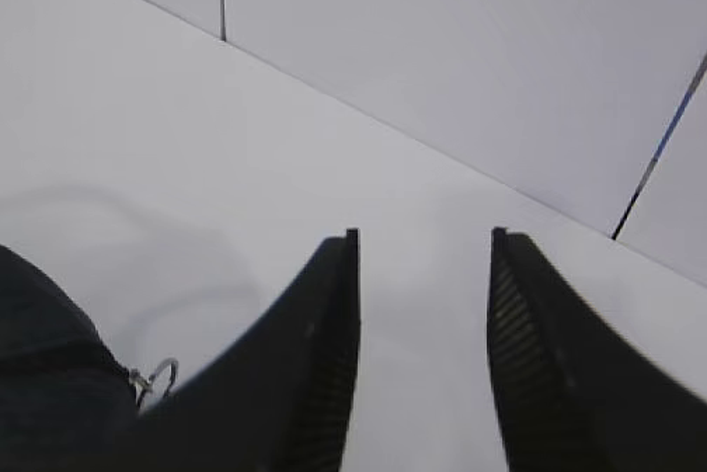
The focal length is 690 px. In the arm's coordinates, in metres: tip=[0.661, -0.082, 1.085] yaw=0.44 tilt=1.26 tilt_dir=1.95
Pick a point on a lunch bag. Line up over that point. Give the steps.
Lunch bag: pixel (34, 374)
Where the gripper would land: below the image
Error right in the image ≈ -0.102 m
Error up in the image ≈ 0.045 m
Image right, in the arm's axes = (cos(yaw), sin(yaw)) = (cos(0.44), sin(0.44)) = (0.905, 0.426)
Image up, in the arm's axes = (-sin(yaw), cos(yaw)) = (-0.426, 0.905)
Move = error right × image right + error up × image up = -0.102 × (0.905, 0.426) + 0.045 × (-0.426, 0.905) = (-0.111, -0.003) m
New position = tip + move = (0.661, -0.082) + (-0.111, -0.003) = (0.550, -0.085) m
Length of the move = √((-0.111)² + (-0.003)²) = 0.111 m
Already lined up (within 0.02 m)? 0.111 ≥ 0.02, so no
